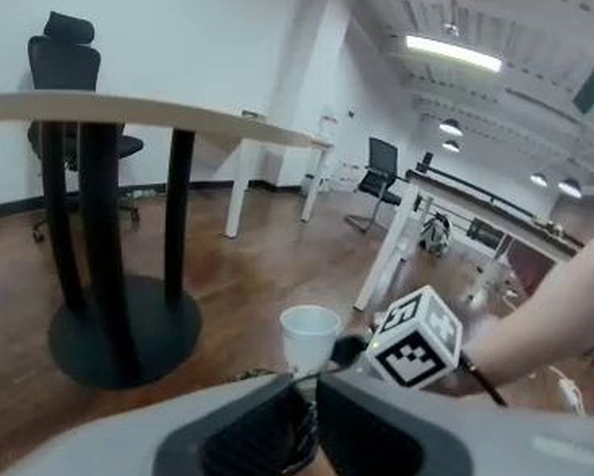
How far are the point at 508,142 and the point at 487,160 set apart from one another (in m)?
0.620

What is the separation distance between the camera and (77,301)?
69.5 cm

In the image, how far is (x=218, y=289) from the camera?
1046mm

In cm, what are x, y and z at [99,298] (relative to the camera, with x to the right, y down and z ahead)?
(-42.8, 12.5, 43.5)

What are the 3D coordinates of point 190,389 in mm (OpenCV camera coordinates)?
(-311, 440, 606)

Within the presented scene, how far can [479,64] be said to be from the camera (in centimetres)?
204.9

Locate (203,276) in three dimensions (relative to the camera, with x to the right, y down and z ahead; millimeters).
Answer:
(-440, 181, 1099)

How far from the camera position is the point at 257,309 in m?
1.008

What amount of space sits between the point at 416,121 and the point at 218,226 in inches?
222.86

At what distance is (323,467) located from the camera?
50.8 centimetres

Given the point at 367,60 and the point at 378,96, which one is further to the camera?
the point at 378,96

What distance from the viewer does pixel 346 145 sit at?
3793 mm

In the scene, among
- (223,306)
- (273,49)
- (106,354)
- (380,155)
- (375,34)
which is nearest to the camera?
(106,354)

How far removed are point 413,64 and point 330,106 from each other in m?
2.424

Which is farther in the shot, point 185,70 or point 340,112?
point 340,112

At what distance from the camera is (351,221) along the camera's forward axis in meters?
2.577

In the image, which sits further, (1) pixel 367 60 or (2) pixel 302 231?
(1) pixel 367 60

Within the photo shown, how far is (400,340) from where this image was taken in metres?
0.201

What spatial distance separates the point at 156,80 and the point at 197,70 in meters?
0.324

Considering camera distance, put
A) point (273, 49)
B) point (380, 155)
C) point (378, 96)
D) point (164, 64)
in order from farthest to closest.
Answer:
point (378, 96), point (380, 155), point (273, 49), point (164, 64)

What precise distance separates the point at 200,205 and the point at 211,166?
51.3 centimetres

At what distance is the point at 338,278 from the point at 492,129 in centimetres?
563.9

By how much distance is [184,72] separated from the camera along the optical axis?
1.478m
